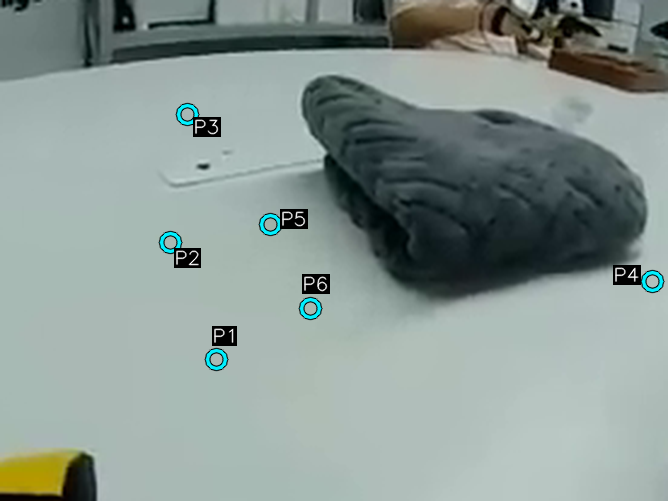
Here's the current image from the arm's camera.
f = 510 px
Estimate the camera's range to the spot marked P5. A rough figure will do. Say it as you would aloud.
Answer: thirty-one centimetres
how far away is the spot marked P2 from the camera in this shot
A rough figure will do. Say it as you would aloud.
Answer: twenty-eight centimetres
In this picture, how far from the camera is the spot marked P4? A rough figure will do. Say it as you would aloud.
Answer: twenty-six centimetres
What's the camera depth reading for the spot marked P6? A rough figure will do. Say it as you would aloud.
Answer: twenty-three centimetres
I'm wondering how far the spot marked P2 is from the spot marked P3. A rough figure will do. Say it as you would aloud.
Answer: twenty-nine centimetres
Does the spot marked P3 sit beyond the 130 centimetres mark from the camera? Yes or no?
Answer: no
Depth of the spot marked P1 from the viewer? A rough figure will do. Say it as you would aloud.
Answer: twenty centimetres
